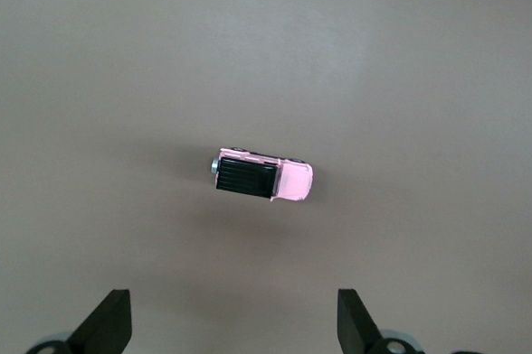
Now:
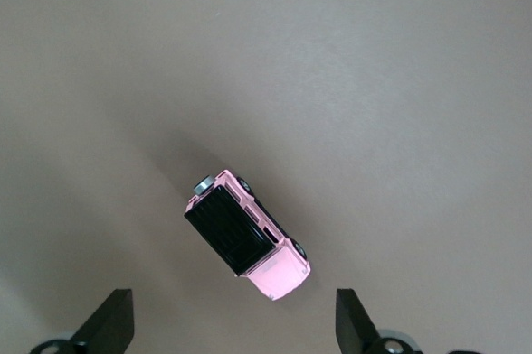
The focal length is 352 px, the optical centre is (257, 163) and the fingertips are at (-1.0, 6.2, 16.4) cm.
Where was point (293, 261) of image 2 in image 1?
[296, 168]
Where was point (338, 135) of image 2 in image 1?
[267, 80]
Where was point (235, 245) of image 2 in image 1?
[255, 182]
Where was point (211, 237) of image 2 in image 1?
[238, 187]
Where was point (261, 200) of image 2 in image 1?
[255, 150]
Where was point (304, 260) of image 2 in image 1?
[303, 164]
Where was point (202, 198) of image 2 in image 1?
[218, 171]
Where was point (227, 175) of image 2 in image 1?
[223, 151]
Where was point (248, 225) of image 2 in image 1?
[254, 167]
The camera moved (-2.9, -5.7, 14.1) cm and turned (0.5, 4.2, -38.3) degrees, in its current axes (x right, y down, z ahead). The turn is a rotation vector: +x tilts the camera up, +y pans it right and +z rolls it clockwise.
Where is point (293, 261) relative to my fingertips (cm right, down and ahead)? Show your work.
Same point in image 1: (296, 168)
Lens distortion: small
Without the rotation = (296, 168) rotated by (-0.5, -4.2, 38.3) degrees = (260, 186)
Parallax in y = 186 - 261 = -75 px
Pixels from centre = 186 - 163 = 23 px
Depth = (focal length * move down - pixels from centre * move ahead) / parallax = (352 * (-5.7) - 23 * 14.1) / (-75) = (-2006.4 - 324.3) / (-75) = -2330.7 / (-75) = 31.1 cm
Right of the camera = (x - centre x) * depth / focal length = (293 - 257) * 31.1 / 352 = 3.2 cm
Down from the camera = (y - centre y) * depth / focal length = (261 - 163) * 31.1 / 352 = 8.7 cm
From the fingertips = (right, down, depth) - fingertips = (3.2, 8.7, 31.1) - (-1.0, 6.2, 16.4) = (4.2, 2.5, 14.7) cm
Between the fingers? no
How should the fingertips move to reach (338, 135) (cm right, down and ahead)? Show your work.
Same point in image 1: (267, 80)
Lens distortion: small
Without the rotation = (267, 80) rotated by (-0.5, -4.2, 38.3) degrees = (291, 99)
Parallax in x = 291 - 338 = -47 px
Pixels from centre = 291 - 257 = 34 px
Depth = (focal length * move right - pixels from centre * move ahead) / parallax = (352 * (-2.9) - 34 * 14.1) / (-47) = (-1020.8 - 479.4) / (-47) = -1500.2 / (-47) = 31.9 cm
Right of the camera = (x - centre x) * depth / focal length = (338 - 257) * 31.9 / 352 = 7.3 cm
Down from the camera = (y - centre y) * depth / focal length = (135 - 163) * 31.9 / 352 = -2.5 cm
From the fingertips = (right, down, depth) - fingertips = (7.3, -2.5, 31.9) - (-1.0, 6.2, 16.4) = (8.3, -8.7, 15.5) cm
Between the fingers? no
